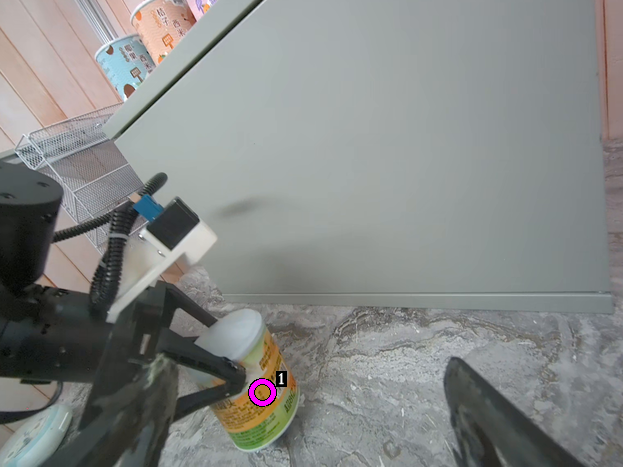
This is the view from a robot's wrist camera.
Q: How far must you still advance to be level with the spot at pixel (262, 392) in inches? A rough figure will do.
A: 3
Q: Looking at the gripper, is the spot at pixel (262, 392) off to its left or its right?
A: left
